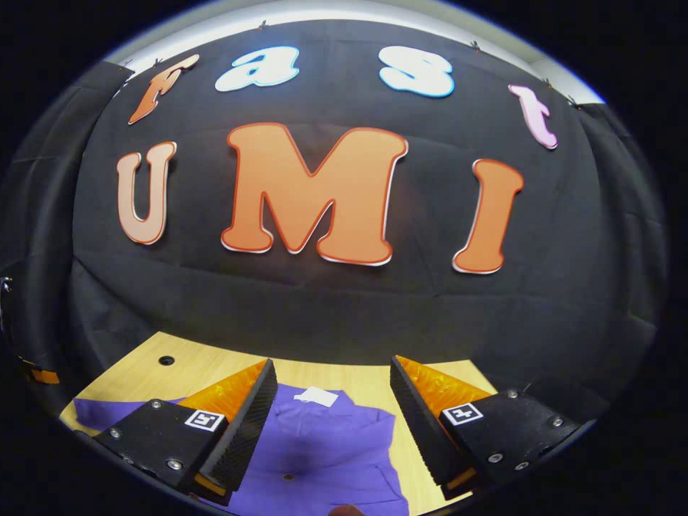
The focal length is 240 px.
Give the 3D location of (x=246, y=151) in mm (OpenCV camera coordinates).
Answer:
(-182, -234, 368)

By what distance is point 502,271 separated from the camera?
48.7 cm

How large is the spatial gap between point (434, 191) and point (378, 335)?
1.336 ft

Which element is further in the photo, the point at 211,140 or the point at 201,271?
the point at 201,271

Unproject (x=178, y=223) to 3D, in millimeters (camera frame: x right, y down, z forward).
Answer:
(-370, -94, 417)

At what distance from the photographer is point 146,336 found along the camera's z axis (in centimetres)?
52.6

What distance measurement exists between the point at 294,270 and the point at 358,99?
0.42 m

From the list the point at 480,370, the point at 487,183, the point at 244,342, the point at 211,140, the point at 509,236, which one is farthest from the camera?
the point at 480,370

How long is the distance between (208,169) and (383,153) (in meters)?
0.35

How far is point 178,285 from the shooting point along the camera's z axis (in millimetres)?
477

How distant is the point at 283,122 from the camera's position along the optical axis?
358mm

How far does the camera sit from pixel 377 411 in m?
0.42

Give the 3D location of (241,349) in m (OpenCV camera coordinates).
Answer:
(-0.298, 0.305, 0.577)

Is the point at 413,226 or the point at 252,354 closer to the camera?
the point at 413,226

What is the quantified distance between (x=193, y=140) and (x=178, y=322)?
1.864 feet

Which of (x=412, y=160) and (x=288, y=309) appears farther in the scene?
(x=288, y=309)

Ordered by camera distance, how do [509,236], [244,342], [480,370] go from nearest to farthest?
[509,236] → [244,342] → [480,370]

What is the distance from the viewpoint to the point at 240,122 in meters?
0.35

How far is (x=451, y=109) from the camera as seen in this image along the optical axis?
35.8 centimetres

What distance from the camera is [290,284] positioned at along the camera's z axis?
0.48 metres

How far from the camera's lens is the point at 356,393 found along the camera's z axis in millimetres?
493

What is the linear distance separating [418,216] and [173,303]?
665 mm

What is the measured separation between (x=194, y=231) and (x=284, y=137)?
0.29 metres
